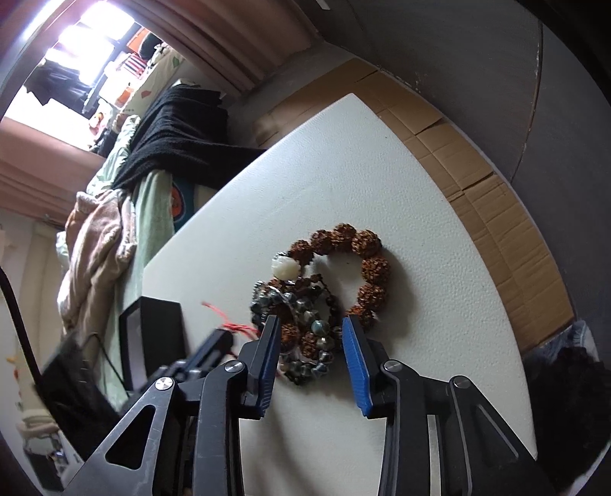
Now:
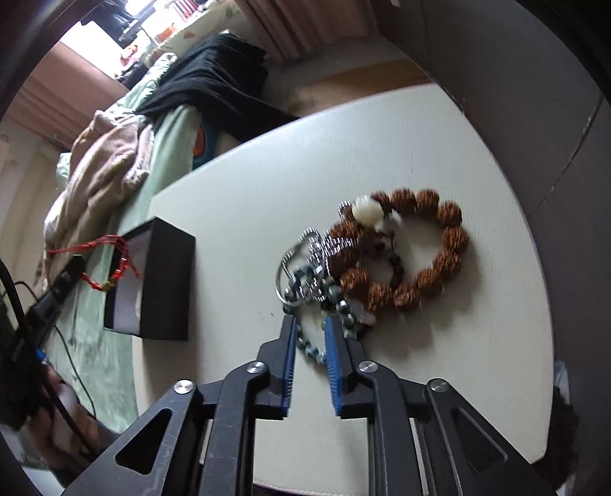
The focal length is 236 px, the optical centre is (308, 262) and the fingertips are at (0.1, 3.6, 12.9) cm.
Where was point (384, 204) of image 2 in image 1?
[304, 253]
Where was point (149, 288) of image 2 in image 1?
[150, 354]
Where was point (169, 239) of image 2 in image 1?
[156, 312]
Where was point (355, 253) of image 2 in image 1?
[285, 308]
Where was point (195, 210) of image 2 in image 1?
[176, 277]
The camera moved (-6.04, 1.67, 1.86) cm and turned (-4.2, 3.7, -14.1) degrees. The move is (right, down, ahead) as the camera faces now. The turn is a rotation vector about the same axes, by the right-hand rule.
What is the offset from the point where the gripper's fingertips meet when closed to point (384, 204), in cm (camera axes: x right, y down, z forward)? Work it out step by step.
Match in image 1: (304, 253)
Lens distortion: small
With the camera's turn undone = (304, 253) rotated by (4.2, -3.7, 14.1) degrees = (293, 233)
Disparity in x = 293 - 384 = -91 px
Pixels from centre = 293 - 308 = -15 px
Depth = (focal length · move right - pixels from centre · move ahead) / disparity = (236 · (-6.04) - (-15) · 1.86) / (-91) = (-1425.44 - (-27.9)) / (-91) = -1397.54 / (-91) = 15.4 cm
Right of the camera ≈ 5.2 cm
Down from the camera ≈ -4.0 cm
From the fingertips = (right, down, depth) - fingertips = (5.2, -4.0, 15.4) - (0.1, 3.6, 12.9) = (5.1, -7.6, 2.5) cm
Between the fingers? no
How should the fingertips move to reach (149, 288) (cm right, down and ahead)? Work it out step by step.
Match in image 1: (150, 354)
Lens distortion: too large to triangulate
Depth by eye ≈ 17.4 cm
Right of the camera ≈ -14.1 cm
Down from the camera ≈ 2.3 cm
From the fingertips = (right, down, depth) - fingertips = (-14.1, 2.3, 17.4) - (0.1, 3.6, 12.9) = (-14.2, -1.3, 4.5) cm
Between the fingers? no
